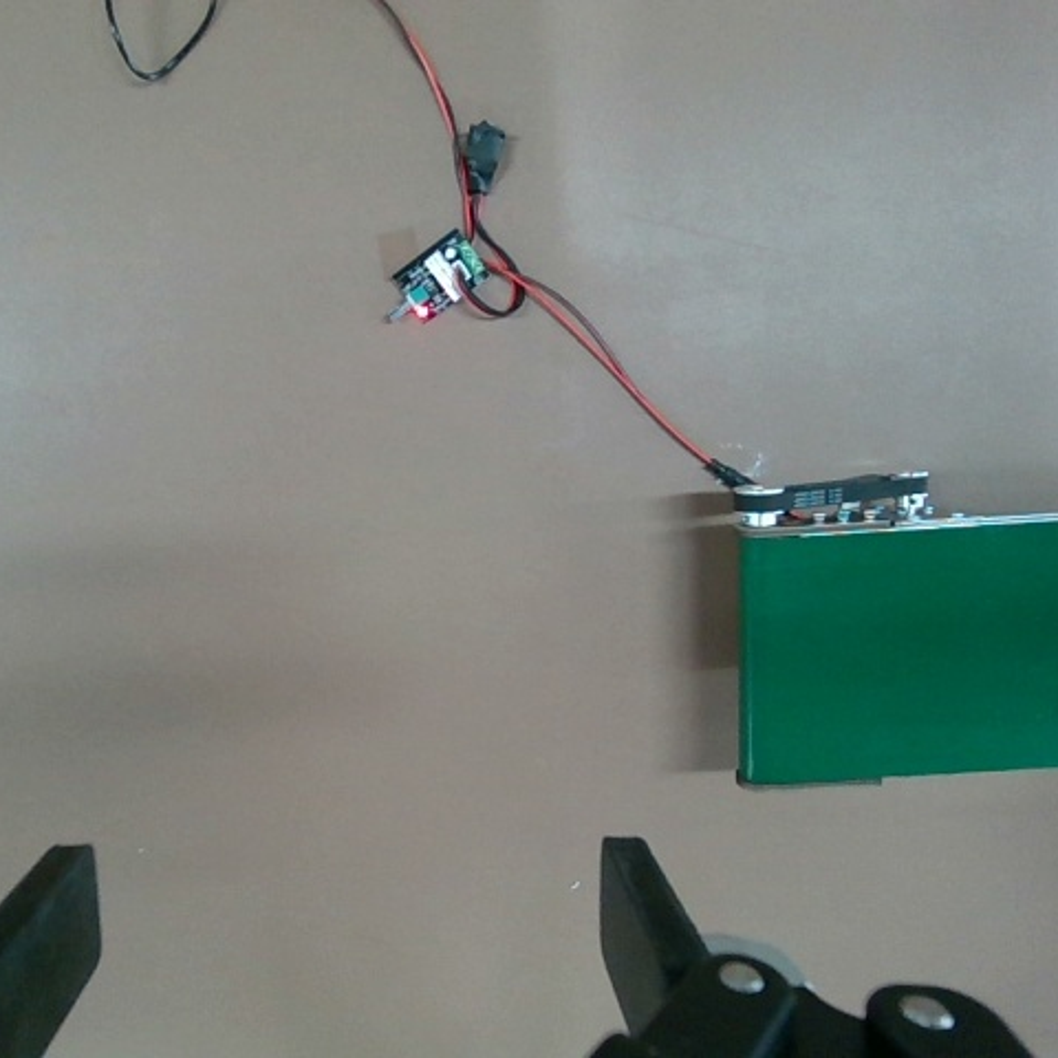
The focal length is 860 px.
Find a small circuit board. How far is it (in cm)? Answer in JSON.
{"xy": [433, 285], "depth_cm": 51.5}
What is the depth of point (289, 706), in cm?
57.3
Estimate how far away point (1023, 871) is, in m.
0.581
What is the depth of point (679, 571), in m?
0.551
